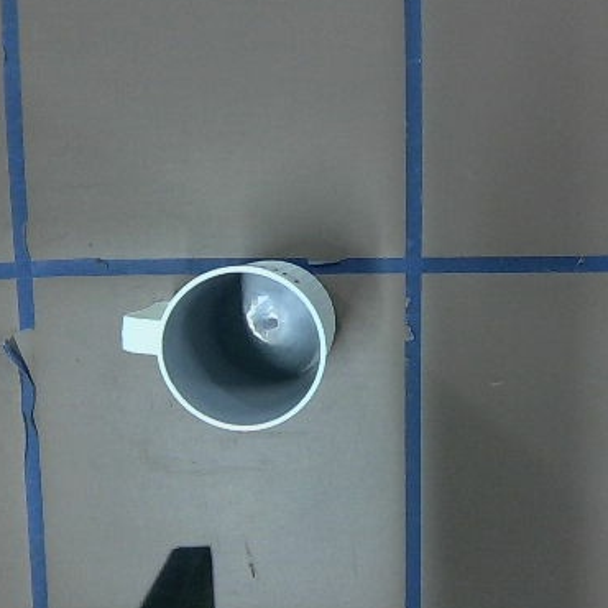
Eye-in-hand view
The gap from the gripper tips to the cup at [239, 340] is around 32.6 cm.
